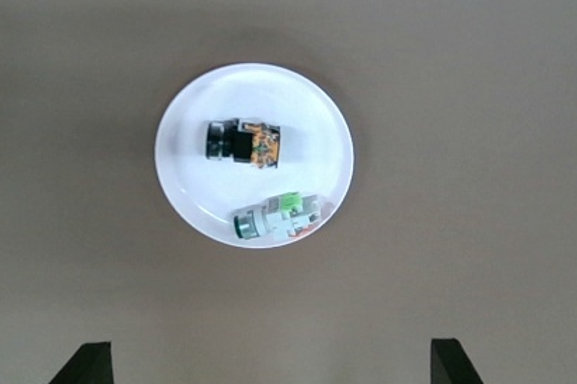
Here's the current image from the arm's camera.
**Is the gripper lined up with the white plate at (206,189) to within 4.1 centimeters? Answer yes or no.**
No

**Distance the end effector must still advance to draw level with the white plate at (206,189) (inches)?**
14.5

